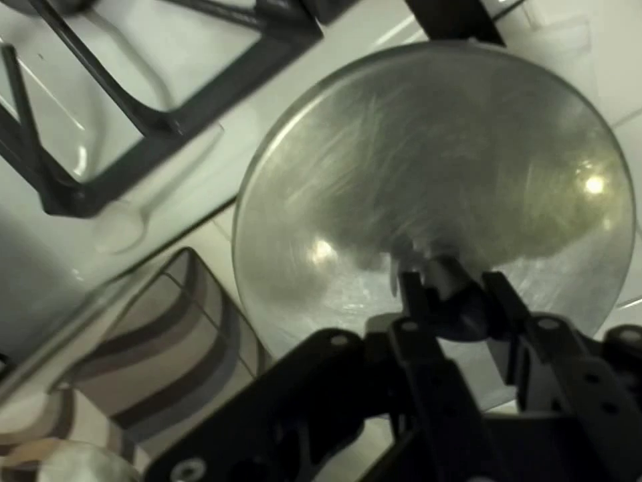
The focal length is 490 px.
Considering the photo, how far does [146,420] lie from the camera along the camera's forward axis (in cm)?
27.0

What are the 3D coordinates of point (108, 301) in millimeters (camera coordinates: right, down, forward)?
(-137, 39, 333)

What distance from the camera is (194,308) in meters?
0.326

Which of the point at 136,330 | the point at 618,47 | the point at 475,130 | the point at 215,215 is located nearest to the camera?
the point at 475,130

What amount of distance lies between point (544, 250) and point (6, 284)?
384 mm

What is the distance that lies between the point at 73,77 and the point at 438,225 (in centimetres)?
28.3

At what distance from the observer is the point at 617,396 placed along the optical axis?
8.7 cm

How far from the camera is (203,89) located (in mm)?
305

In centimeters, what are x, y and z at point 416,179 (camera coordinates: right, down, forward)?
(3.3, -2.2, 16.8)

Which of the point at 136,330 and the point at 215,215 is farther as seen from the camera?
the point at 215,215

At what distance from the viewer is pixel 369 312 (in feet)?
0.606

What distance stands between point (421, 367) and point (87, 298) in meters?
0.352

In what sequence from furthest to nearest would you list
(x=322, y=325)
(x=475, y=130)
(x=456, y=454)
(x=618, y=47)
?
1. (x=618, y=47)
2. (x=322, y=325)
3. (x=475, y=130)
4. (x=456, y=454)

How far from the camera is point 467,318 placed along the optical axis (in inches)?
5.86

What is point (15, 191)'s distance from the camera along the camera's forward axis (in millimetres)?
373

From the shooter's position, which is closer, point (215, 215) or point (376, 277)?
point (376, 277)

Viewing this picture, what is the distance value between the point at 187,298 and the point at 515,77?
0.794 feet

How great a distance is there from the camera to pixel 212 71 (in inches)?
12.49

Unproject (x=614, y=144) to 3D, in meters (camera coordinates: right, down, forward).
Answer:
(0.104, -0.034, 0.166)

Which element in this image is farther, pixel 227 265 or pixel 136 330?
pixel 227 265

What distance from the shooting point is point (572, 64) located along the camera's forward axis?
0.242 m

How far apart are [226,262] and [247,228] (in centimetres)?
17.7
